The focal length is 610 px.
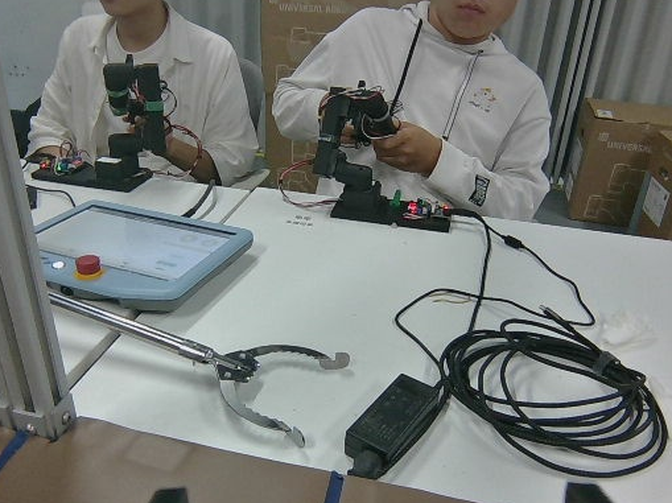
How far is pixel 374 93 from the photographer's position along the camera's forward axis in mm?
1022

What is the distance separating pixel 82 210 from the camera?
920mm

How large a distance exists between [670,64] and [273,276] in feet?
8.724

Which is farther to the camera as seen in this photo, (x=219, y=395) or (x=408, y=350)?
(x=408, y=350)

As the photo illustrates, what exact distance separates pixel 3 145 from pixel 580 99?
9.586 feet

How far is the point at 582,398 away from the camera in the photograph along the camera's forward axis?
0.639 metres

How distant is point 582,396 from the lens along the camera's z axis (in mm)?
641

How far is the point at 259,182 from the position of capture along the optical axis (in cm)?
134.5

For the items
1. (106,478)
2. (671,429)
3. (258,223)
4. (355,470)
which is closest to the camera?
(106,478)

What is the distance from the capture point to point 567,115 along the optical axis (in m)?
2.919

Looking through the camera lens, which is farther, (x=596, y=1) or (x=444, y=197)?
(x=596, y=1)

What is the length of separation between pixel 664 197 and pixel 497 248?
5.744 ft

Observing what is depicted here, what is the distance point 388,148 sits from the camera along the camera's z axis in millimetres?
1134

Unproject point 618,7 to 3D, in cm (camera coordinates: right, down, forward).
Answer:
(123.0, -106.3, 269.6)

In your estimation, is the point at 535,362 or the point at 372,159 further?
the point at 372,159

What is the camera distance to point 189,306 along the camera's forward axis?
76.2 centimetres

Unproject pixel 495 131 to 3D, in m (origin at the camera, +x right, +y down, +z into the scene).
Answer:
(0.320, -0.241, 1.237)

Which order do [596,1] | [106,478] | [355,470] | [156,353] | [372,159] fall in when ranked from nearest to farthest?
[106,478], [355,470], [156,353], [372,159], [596,1]

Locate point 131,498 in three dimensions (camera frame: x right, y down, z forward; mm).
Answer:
(-142, 171, 416)

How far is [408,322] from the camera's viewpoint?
75.4cm

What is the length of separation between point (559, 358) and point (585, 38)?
2.475m

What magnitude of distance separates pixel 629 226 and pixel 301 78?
187.6 cm

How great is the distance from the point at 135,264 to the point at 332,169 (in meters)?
0.374
